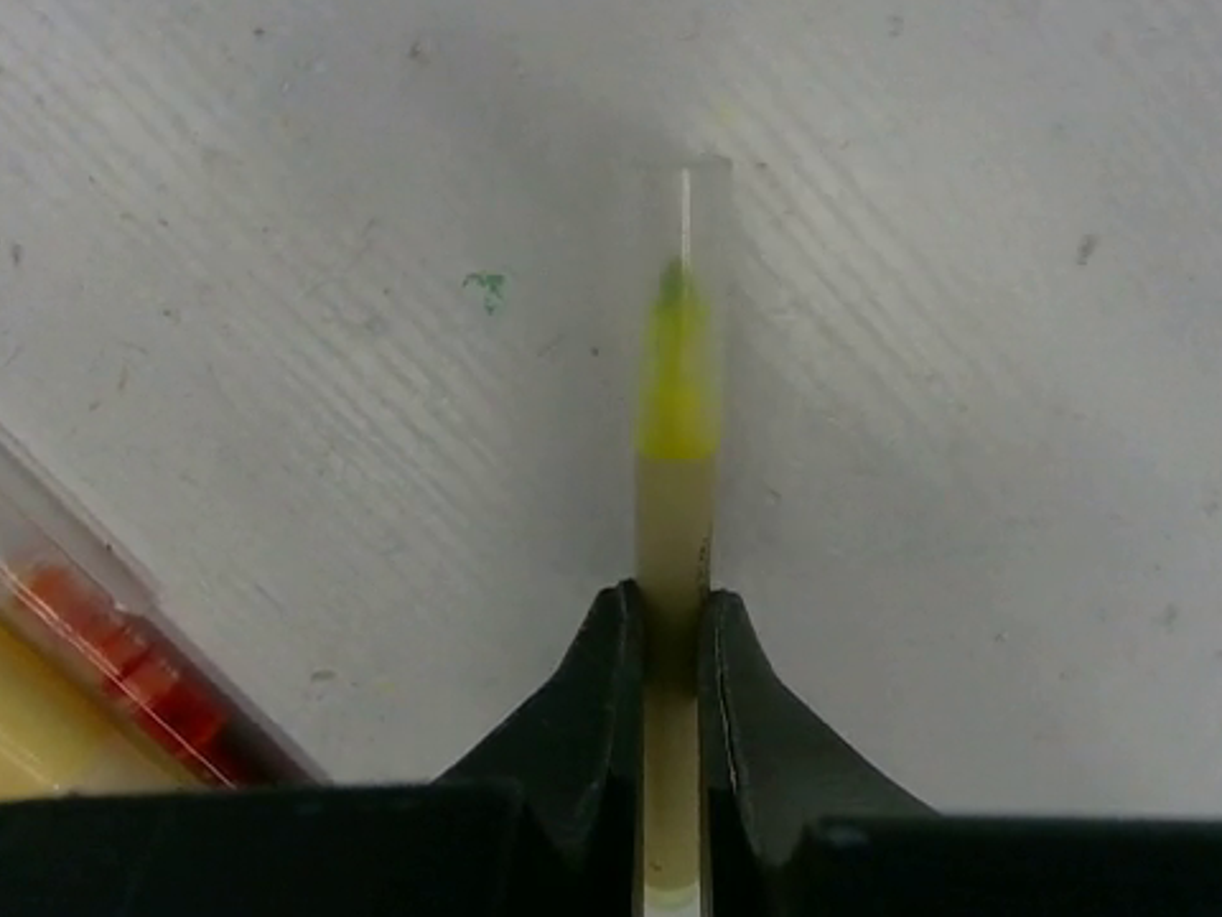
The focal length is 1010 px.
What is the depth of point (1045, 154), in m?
0.145
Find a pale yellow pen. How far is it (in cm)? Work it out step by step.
Position in the image: (686, 199)
Edge pixels: (638, 530), (712, 531)
Size in pixels = sqrt((712 - 638)**2 + (531 - 530)**2) = 74 px
Physical size ~ 1.0 cm
Distance from the camera = focal length * physical size / size in pixels = 1010 * 1.0 / 74 = 13.6 cm
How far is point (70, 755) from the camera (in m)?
0.147
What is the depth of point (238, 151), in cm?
13.7
